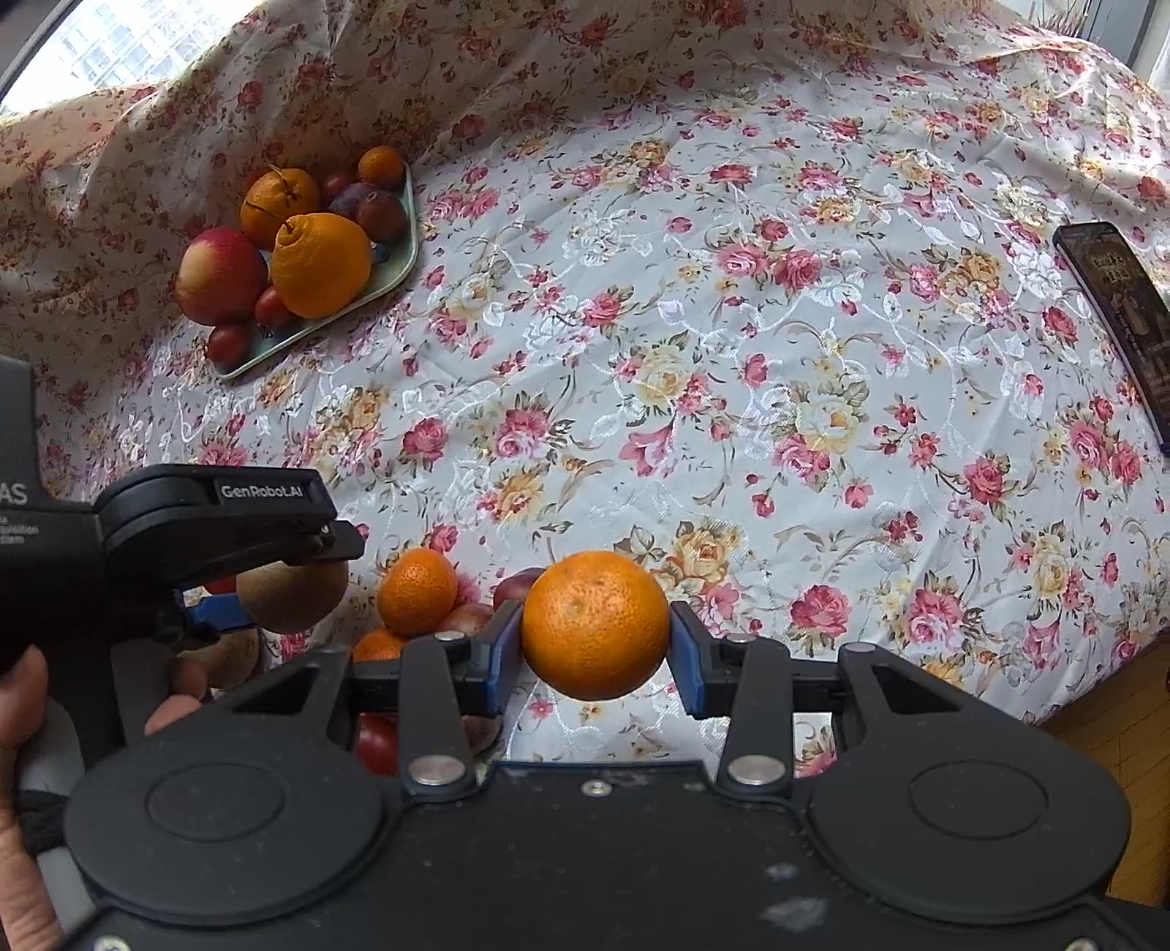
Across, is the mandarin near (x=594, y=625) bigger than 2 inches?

No.

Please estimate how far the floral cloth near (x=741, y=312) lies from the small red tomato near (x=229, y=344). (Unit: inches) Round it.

13 inches.

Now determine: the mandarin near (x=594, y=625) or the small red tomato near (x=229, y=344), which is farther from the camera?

The small red tomato.

